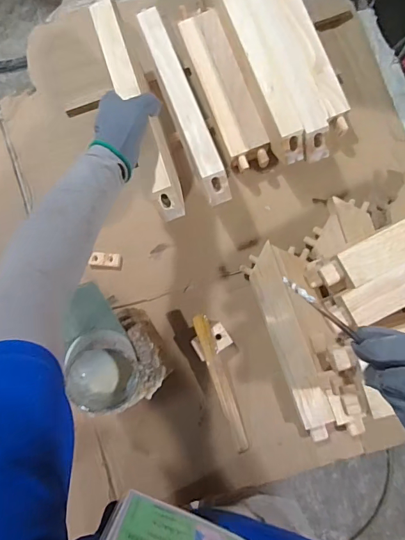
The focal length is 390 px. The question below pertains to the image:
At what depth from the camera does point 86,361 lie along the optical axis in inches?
18.10

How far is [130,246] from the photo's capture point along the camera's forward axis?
2.043ft

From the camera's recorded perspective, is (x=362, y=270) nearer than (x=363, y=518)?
Yes

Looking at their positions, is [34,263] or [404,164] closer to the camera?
[34,263]

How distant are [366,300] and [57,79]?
0.603 m

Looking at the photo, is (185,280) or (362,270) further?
(185,280)

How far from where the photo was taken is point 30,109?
0.660 meters

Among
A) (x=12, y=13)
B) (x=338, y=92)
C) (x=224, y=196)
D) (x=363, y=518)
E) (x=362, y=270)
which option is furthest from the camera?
(x=12, y=13)

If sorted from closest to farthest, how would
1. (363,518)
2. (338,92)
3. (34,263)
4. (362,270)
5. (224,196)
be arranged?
(34,263)
(362,270)
(224,196)
(338,92)
(363,518)

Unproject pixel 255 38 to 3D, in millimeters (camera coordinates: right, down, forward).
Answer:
(71, -314, 535)

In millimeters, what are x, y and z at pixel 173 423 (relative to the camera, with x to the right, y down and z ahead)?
(-46, 237, 600)

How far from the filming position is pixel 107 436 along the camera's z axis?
23.68 inches

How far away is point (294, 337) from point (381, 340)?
0.999 feet

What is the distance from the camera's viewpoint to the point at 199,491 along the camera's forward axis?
0.596 meters

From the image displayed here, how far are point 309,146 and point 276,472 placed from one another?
47.1 centimetres

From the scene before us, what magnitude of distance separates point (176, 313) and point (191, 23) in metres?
0.446

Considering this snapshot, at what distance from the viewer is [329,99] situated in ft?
1.912

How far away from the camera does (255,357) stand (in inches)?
23.81

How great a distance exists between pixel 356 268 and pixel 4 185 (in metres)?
0.567

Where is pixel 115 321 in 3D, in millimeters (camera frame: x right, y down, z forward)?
(-106, 62, 463)

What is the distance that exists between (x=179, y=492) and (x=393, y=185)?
57.0 cm

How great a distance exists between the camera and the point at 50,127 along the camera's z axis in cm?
64.9

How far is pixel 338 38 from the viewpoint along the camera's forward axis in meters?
0.658
